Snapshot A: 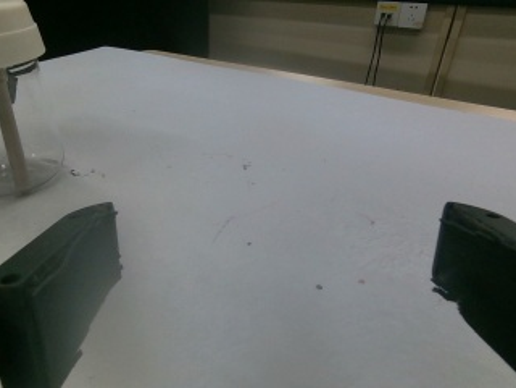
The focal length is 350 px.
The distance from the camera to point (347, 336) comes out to 6 in.
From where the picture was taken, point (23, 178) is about 9 in away.
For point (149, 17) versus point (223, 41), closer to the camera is point (149, 17).
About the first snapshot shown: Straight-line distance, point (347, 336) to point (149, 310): 4 in.
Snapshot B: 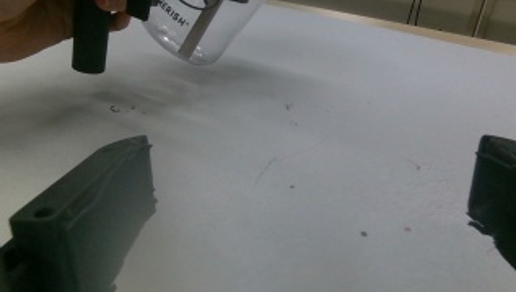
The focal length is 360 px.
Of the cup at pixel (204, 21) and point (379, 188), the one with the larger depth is the cup at pixel (204, 21).
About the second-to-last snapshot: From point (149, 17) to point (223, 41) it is 23 in.
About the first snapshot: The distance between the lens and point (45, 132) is 9 in.
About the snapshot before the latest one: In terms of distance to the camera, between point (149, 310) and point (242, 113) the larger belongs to point (242, 113).
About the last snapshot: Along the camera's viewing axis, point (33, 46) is 10 in out.
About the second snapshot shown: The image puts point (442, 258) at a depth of 6 in.
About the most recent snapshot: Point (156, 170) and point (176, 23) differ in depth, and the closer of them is point (156, 170).
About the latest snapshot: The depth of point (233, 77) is 12 in.
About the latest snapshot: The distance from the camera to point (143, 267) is 6 in.
